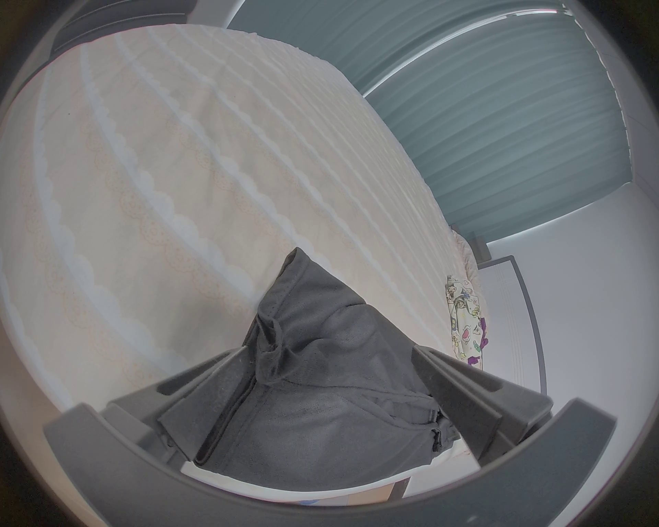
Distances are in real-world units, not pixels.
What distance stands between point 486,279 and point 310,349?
1.782 m

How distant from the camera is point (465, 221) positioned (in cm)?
149.9

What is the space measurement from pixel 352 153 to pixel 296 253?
0.320 m

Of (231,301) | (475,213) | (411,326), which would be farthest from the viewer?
(475,213)

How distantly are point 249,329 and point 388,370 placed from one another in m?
0.172

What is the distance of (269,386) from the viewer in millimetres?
115

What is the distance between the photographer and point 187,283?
4.14 inches

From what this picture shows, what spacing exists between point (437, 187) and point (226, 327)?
1789 mm

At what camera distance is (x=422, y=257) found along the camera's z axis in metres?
0.464

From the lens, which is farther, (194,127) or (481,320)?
(481,320)

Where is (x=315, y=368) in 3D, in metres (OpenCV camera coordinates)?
(-0.010, 0.086, 0.133)

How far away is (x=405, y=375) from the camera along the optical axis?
21.3 centimetres

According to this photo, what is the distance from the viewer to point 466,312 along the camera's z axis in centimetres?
52.8

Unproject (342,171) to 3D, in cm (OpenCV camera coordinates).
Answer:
(2.7, -16.7, 30.2)

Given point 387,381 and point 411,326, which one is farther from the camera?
point 411,326

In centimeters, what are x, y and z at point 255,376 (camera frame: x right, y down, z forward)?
(-5.1, 7.9, 10.7)

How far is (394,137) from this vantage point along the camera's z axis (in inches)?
35.50

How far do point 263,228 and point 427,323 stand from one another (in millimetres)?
399

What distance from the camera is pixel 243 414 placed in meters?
0.091

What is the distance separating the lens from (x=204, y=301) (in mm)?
110

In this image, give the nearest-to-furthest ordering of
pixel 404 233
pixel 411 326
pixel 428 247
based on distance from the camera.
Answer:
pixel 411 326
pixel 404 233
pixel 428 247

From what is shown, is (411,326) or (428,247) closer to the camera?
(411,326)

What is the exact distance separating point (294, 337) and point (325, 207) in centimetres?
17.2
